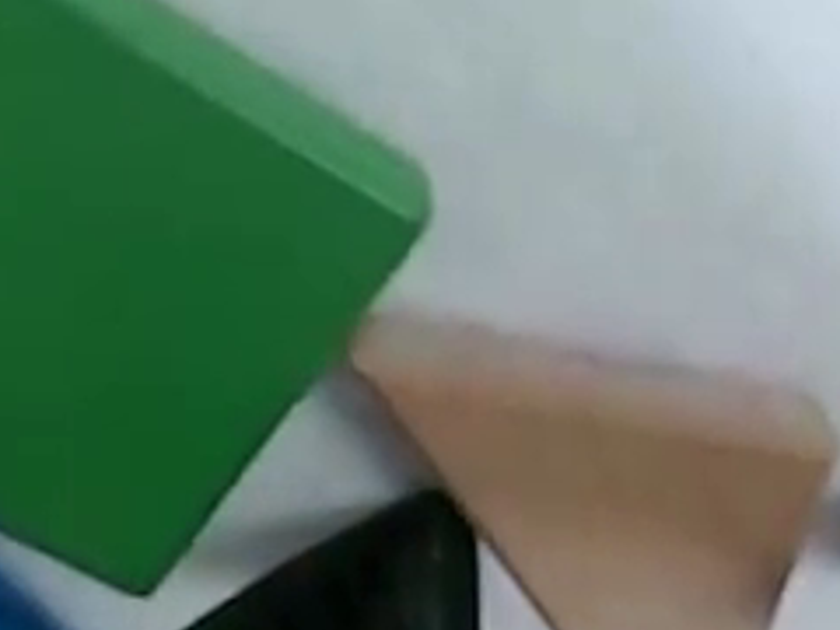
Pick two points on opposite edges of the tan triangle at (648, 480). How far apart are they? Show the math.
True size ≈ 2.8 cm
Opposite edges: (516, 580), (779, 382)
Size in pixels = √((779 - 516)² + (580 - 382)²) = 329 px
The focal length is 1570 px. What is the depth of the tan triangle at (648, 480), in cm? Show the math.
Depth = focal length × true size / size in pixels = 1570 × 2.8 / 329 = 13.4 cm
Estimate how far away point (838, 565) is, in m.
0.142
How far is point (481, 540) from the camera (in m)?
0.145
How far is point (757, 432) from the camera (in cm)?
12.8
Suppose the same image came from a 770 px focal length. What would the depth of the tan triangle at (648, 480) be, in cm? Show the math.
Depth = focal length × true size / size in pixels = 770 × 2.8 / 329 = 6.6 cm
